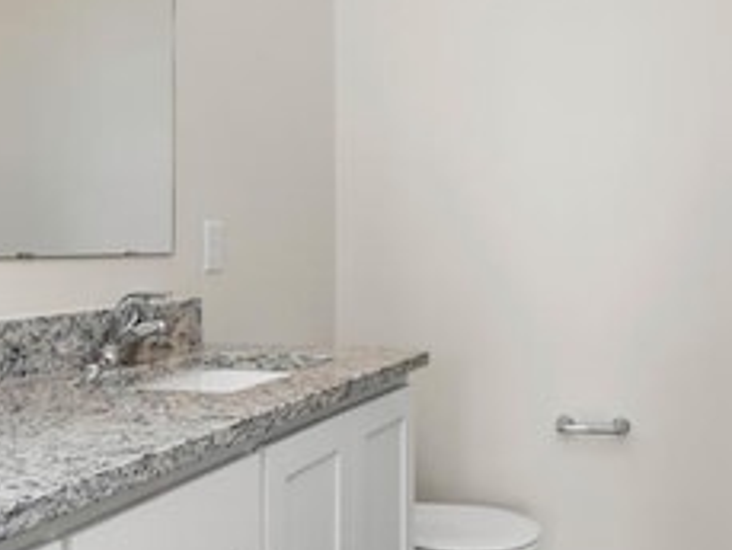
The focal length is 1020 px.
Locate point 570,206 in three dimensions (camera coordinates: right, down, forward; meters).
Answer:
(0.56, -0.19, 2.73)

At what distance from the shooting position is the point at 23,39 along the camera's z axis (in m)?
1.80

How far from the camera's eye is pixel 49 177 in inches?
73.2

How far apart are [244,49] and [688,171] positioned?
1.18 meters

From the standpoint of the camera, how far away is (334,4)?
2.96 m

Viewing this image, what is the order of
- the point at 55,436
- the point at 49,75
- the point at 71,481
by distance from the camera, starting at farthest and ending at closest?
the point at 49,75 > the point at 55,436 > the point at 71,481

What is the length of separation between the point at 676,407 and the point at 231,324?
46.2 inches

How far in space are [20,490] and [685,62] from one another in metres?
2.11

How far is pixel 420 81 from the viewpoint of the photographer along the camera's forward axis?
2.88 m

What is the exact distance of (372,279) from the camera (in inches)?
117

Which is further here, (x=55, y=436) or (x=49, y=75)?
(x=49, y=75)

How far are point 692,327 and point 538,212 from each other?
1.68 ft

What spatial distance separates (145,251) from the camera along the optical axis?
2.12 meters

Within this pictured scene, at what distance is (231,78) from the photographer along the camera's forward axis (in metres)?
2.43

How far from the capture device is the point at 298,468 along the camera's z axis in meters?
1.58

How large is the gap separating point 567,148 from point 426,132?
41 centimetres

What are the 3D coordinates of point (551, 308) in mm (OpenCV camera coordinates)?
(515, 88, 2773)

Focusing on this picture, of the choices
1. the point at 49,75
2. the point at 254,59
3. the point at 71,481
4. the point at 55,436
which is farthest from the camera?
the point at 254,59

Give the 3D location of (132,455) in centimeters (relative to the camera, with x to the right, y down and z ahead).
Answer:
(-25, 19, 116)

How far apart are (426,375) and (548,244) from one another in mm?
525

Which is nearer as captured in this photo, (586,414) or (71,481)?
(71,481)

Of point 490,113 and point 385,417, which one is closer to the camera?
point 385,417

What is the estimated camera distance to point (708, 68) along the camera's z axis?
2.57m
